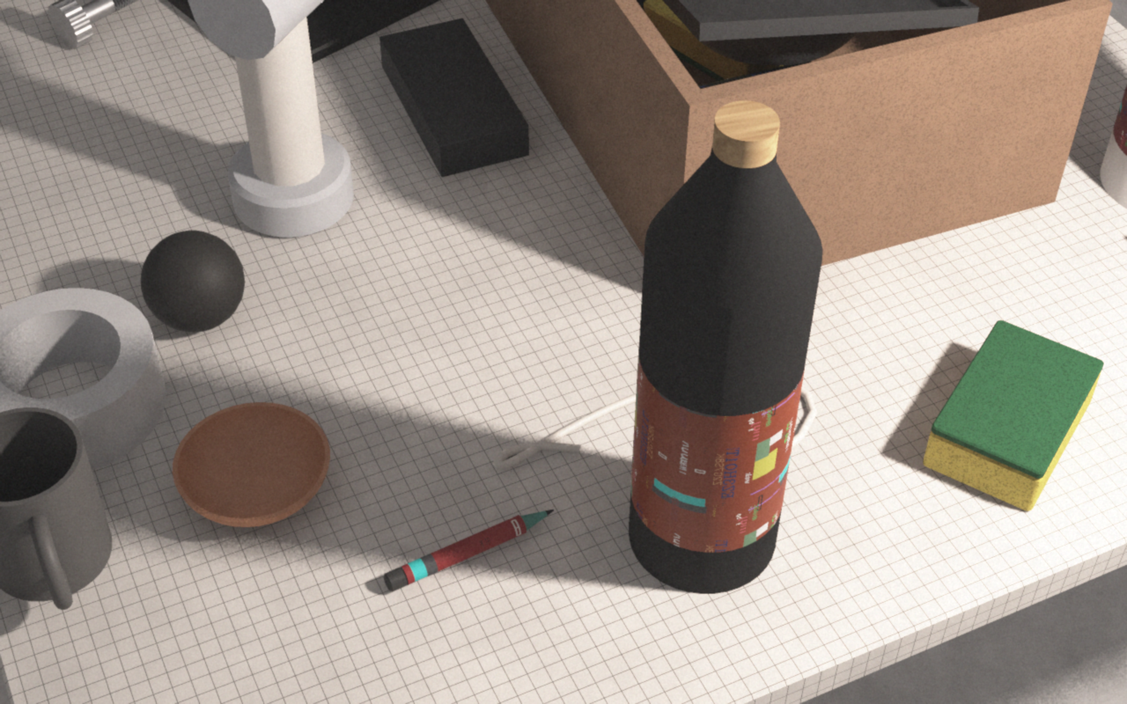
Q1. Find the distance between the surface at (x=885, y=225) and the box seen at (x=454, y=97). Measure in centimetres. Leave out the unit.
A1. 33.0

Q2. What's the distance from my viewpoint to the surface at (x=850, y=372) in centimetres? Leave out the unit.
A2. 108.7

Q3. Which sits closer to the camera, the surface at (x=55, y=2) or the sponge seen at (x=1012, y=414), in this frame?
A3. sponge seen at (x=1012, y=414)

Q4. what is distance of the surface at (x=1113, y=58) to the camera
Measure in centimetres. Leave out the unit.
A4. 132.4

